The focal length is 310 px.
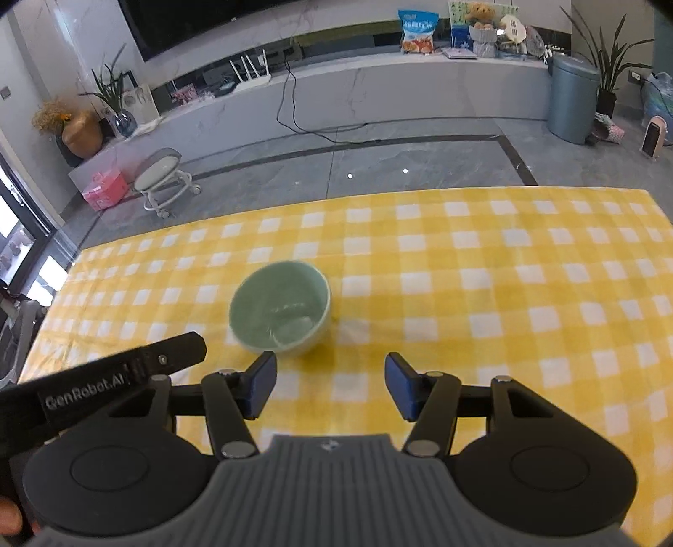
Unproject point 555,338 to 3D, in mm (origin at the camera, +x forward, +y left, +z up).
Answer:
(243, -214, -52)

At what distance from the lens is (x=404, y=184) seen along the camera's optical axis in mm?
1047

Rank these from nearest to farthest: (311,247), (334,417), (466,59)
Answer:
(334,417), (311,247), (466,59)

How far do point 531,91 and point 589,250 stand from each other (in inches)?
52.57

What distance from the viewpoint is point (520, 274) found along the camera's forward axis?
293 mm

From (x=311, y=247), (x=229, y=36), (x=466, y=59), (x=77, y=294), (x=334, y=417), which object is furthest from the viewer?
(x=229, y=36)

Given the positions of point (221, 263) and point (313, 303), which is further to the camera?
point (221, 263)

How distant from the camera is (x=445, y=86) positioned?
1.166 m

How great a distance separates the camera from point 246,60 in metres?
1.296

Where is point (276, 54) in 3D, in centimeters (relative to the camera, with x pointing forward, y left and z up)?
(129.1, 28.0, 118.1)

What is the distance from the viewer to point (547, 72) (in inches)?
37.67

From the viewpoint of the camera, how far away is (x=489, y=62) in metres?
1.021

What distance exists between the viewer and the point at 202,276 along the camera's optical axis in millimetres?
394

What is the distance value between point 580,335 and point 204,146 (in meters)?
1.780

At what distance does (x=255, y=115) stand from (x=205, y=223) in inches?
46.52

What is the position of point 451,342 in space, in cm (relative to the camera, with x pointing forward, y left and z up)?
(27.0, -11.0, -5.3)

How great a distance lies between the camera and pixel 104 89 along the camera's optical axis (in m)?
1.253

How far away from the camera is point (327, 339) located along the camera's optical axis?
0.986 feet

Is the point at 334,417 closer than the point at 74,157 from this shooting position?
Yes

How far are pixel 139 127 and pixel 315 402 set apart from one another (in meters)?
1.983

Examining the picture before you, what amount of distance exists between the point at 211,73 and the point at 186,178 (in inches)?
27.27

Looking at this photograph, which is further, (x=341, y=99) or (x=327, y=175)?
(x=341, y=99)

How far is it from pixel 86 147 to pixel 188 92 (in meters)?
0.845
